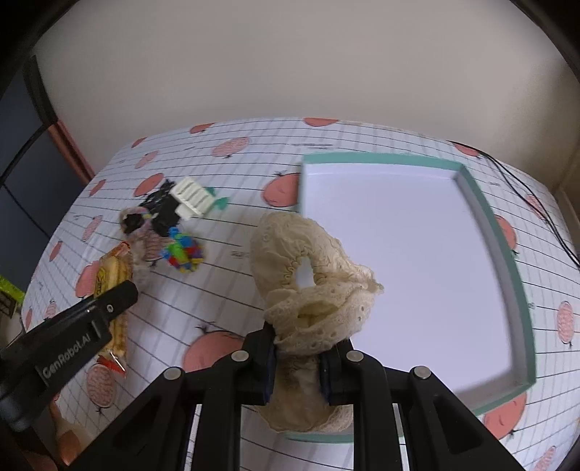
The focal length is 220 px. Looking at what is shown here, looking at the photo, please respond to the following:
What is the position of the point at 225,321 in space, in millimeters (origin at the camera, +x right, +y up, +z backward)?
(-62, -60, -191)

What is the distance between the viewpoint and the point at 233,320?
0.626 feet

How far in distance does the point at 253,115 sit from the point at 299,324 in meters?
0.51

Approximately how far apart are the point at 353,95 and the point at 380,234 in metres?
0.33

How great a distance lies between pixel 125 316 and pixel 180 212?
172 mm

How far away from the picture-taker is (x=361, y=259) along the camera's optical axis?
0.663 feet

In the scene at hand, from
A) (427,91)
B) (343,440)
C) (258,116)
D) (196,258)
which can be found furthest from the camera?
(258,116)

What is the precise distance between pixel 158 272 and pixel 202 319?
0.09m

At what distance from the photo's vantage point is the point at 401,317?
16.8 centimetres

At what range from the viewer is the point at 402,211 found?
225mm

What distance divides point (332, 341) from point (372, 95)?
456mm

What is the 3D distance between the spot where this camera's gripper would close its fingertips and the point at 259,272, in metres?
0.04

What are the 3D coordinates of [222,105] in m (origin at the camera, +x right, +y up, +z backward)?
(-0.174, 0.370, -0.438)

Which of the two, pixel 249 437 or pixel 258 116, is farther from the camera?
pixel 258 116

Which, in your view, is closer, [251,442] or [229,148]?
[251,442]

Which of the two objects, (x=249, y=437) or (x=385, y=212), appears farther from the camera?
(x=385, y=212)

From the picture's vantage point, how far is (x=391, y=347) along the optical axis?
15.7 centimetres

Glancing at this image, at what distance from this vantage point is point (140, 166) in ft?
1.33

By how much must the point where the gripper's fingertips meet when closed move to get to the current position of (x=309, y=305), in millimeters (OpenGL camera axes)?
(5, 16, 41)

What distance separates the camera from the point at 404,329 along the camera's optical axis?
6.42 inches

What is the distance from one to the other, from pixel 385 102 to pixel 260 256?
429 mm

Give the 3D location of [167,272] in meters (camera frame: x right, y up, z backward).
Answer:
(-0.146, -0.020, -0.229)

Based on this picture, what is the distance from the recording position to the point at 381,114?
364 millimetres

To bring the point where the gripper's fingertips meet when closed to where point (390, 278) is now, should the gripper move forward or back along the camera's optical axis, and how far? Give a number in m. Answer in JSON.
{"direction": "forward", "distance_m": 0.059}

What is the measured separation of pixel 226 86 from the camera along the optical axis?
39.9 cm

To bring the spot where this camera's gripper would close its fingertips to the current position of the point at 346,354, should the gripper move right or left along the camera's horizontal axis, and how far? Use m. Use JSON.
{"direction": "right", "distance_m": 0.019}

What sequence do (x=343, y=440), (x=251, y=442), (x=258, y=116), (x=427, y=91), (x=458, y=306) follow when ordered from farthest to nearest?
(x=258, y=116), (x=427, y=91), (x=458, y=306), (x=251, y=442), (x=343, y=440)
